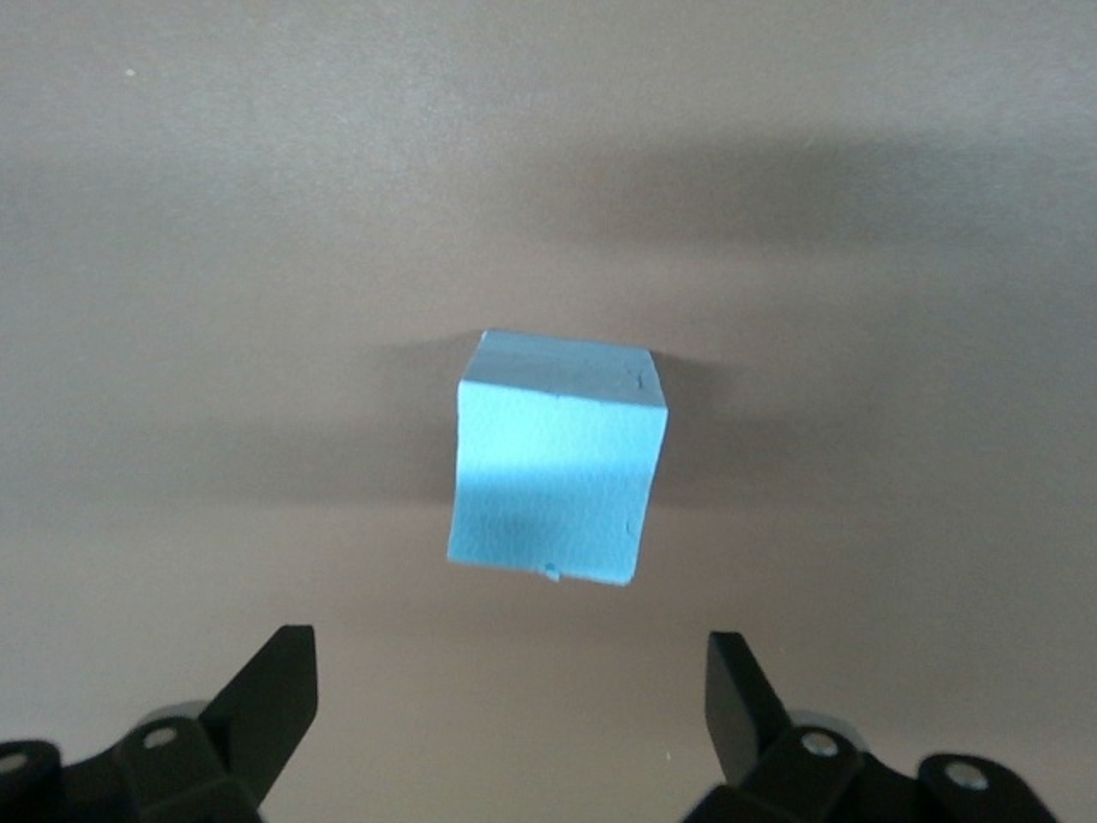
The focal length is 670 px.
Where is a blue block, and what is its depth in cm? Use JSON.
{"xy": [559, 460], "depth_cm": 18.4}
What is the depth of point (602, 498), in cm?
18.8
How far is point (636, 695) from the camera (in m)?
0.29
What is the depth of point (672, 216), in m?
0.22
